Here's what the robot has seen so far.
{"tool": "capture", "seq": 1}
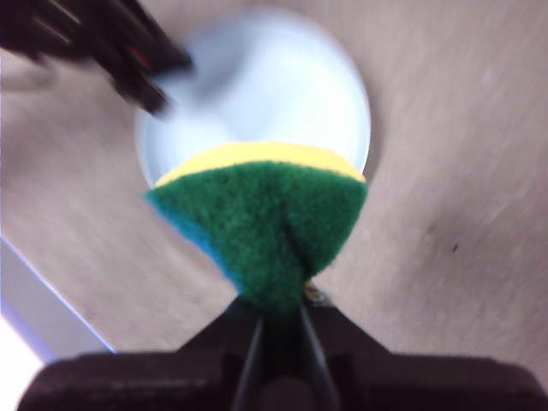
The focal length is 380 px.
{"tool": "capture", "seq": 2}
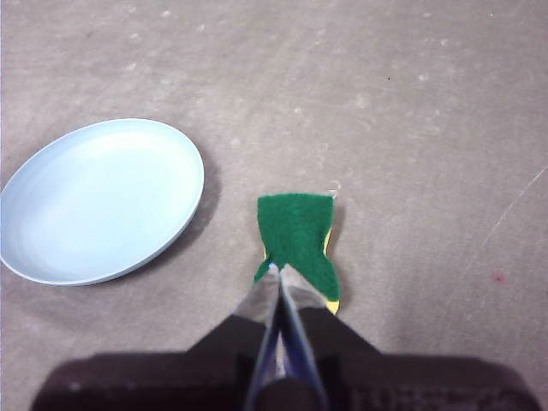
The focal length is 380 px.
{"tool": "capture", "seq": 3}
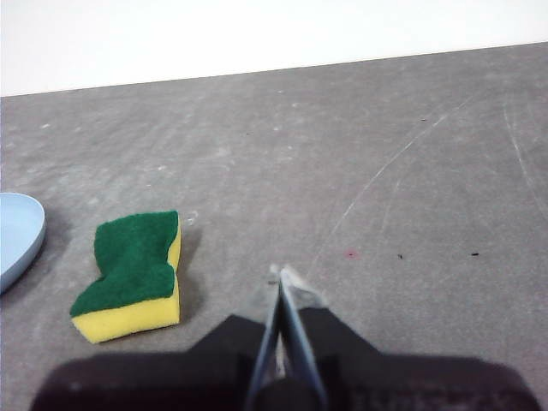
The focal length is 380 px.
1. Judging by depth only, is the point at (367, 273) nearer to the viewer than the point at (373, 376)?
no
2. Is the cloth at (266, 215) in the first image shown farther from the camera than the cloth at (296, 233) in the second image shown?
no
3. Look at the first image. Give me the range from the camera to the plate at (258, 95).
0.379 m
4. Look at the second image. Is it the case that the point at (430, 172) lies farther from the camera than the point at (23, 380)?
yes
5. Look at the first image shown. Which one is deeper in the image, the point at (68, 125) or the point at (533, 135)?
the point at (68, 125)
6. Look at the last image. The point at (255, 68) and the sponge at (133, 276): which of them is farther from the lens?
the point at (255, 68)
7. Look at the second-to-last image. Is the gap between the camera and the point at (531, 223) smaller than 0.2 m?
no
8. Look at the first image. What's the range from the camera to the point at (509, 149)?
0.341 m
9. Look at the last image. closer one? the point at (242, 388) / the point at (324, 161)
the point at (242, 388)
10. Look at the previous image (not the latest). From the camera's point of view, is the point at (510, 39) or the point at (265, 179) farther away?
the point at (510, 39)
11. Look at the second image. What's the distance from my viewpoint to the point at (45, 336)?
0.314 m
